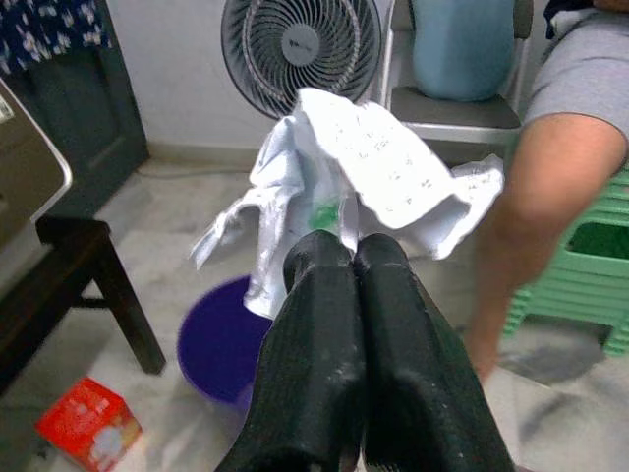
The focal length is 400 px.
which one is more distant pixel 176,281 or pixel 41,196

Pixel 176,281

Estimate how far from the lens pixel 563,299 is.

About 87.1 cm

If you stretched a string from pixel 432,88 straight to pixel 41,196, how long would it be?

About 105.6 cm

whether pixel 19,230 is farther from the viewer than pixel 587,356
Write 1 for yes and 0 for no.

0

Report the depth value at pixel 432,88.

About 120.0 cm

